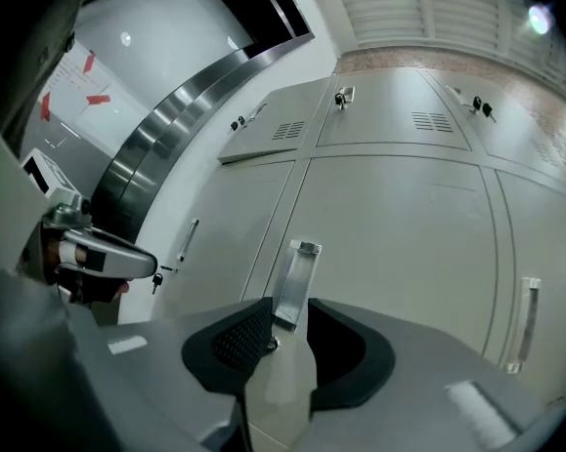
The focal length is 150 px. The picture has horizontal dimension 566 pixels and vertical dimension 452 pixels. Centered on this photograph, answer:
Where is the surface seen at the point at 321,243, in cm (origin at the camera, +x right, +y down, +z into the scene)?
(4.7, 2.2, 17.6)

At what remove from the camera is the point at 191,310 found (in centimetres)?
24.1

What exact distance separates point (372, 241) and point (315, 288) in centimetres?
8.4

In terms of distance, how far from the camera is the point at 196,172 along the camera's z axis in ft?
1.329

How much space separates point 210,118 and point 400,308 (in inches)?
24.47

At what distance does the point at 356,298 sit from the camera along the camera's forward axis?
132mm

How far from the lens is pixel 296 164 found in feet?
0.835

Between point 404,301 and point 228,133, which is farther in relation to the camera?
point 228,133

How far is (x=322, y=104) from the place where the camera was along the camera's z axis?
30.9 cm

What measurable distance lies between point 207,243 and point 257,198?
5.59 inches

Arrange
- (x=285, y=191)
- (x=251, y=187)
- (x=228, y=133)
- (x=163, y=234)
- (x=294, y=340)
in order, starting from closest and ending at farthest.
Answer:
1. (x=294, y=340)
2. (x=285, y=191)
3. (x=251, y=187)
4. (x=163, y=234)
5. (x=228, y=133)

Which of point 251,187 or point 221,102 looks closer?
point 251,187

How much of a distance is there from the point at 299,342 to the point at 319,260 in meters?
0.098

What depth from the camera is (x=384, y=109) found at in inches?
8.27

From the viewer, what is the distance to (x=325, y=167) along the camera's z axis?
0.726 ft

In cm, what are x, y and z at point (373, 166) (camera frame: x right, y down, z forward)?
(12.8, -8.6, 17.9)

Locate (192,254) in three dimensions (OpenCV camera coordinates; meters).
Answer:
(-0.206, 0.064, 0.305)

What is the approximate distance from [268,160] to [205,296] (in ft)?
0.975

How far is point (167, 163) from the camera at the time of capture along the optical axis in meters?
0.324

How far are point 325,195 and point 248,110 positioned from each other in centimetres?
55.5

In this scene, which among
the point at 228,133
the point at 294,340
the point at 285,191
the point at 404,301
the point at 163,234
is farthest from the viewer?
the point at 228,133

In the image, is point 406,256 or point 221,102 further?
point 221,102

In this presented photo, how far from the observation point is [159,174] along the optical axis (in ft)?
1.032
